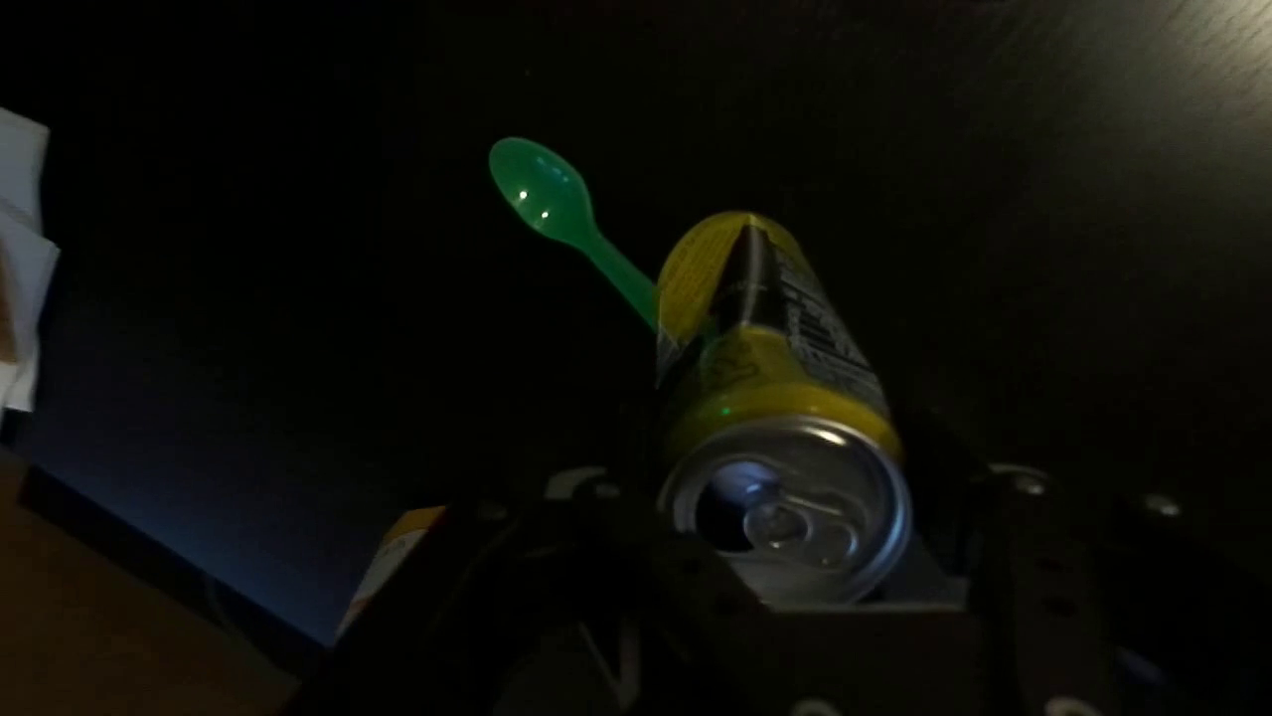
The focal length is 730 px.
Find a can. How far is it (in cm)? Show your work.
Position in the image: (783, 485)
Opposite edges: (663, 411), (886, 408)
Size in the image = √((886 - 663)² + (411 - 408)²) = 223 px
Actual size ≈ 4.8 cm
Distance = focal length · actual size / size in the image = 730 · 4.8 / 223 = 15.7 cm
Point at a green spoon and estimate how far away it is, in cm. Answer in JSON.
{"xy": [541, 185], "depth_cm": 32.4}
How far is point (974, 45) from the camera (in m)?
0.284
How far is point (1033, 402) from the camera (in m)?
0.332
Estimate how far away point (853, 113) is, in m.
0.299
